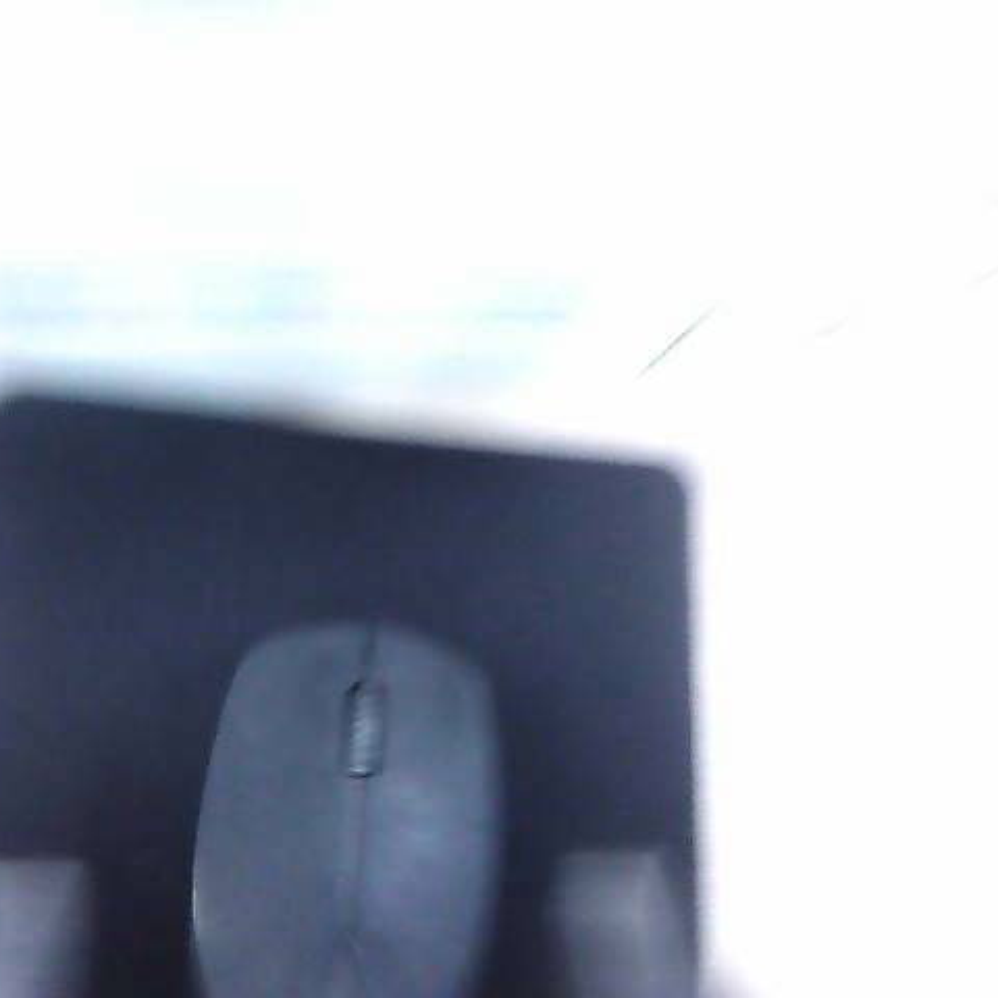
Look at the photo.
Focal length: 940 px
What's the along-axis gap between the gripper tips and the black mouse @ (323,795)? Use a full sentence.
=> Ignoring sideways offset, the black mouse @ (323,795) is ahead of the fingertips along the gripper's axis by 0.075 meters.
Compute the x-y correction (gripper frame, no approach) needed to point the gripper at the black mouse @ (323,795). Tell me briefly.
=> Move 0.011 meters left and 0.076 meters down.
